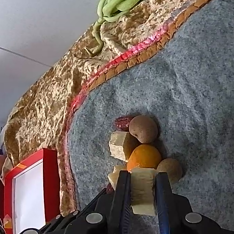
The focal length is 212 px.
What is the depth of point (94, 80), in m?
0.252
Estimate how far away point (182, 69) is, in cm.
16.9
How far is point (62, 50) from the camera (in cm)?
38.1
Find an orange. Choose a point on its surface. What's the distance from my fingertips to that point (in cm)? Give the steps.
Where the fingertips would meet: pixel (143, 180), depth ≈ 12.9 cm
Orange: pixel (144, 156), depth ≈ 17.5 cm
Forward = object depth − fingertip depth = 17.5 − 12.9 = 4.6 cm
Right of the fingertips ≈ 0.2 cm
Down from the fingertips ≈ -0.8 cm
Distance = √(forward² + right² + down²) = √(4.6² + 0.2² + (-0.8)²) = 4.7 cm
